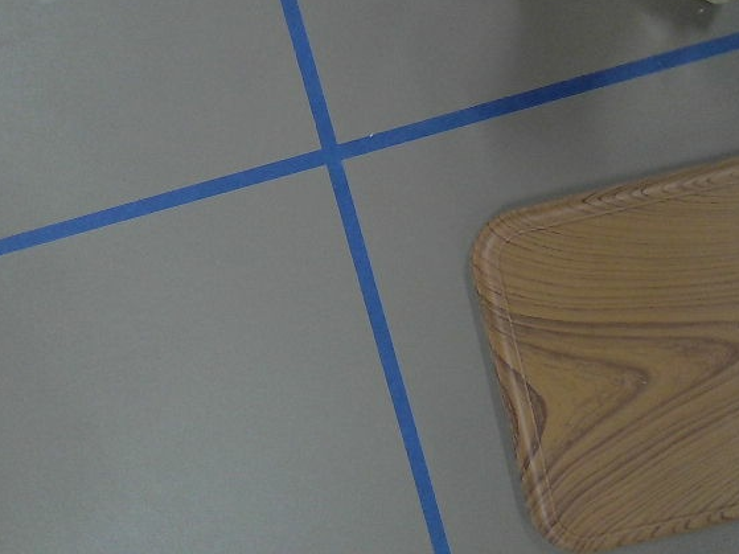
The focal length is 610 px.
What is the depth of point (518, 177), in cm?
38.0
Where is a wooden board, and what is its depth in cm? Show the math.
Location: (625, 295)
Edges: (617, 187), (697, 528)
Apparent size = √((697 − 617)² + (528 − 187)²) = 350 px
Physical size ≈ 21.4 cm
Distance from the camera = focal length × physical size / apparent size = 610 × 21.4 / 350 = 37.3 cm
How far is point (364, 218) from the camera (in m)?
0.39
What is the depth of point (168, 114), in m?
0.39
